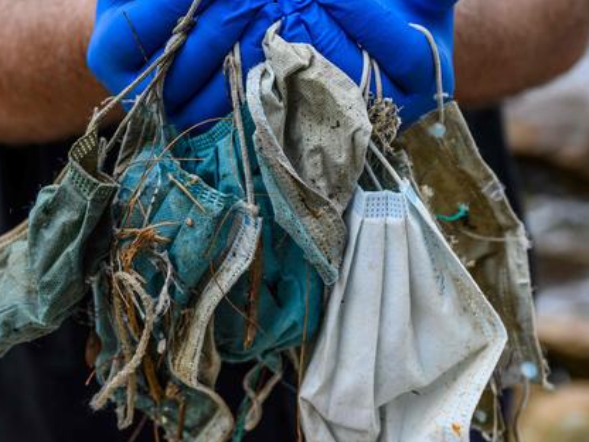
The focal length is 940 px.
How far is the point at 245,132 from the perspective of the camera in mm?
923

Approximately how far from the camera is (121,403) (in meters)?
0.99

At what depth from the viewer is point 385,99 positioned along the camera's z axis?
939 millimetres

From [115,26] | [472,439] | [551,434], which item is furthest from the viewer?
[551,434]

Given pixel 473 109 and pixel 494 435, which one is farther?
pixel 473 109

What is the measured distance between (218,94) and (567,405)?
2771mm

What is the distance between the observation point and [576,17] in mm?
1361

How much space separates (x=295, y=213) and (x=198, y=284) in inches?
5.1

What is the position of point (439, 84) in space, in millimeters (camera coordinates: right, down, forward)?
(147, -138, 967)

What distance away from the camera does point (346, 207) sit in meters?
0.93

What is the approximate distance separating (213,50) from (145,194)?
0.15 metres

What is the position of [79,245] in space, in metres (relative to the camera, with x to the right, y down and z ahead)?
(-0.21, 0.02, 0.90)

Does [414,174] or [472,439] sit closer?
[414,174]

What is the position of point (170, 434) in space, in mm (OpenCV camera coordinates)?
(-140, 240, 1043)

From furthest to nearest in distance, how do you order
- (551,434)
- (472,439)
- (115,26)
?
(551,434) → (472,439) → (115,26)

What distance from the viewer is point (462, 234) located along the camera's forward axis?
1.09 meters

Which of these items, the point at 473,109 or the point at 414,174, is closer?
the point at 414,174

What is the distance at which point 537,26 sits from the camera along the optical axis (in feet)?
4.18

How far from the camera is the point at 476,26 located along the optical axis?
119cm

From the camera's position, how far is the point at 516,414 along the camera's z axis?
1151 mm

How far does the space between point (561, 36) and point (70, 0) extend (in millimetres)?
675

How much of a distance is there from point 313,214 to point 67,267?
0.25 metres

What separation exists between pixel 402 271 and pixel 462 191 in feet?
0.63
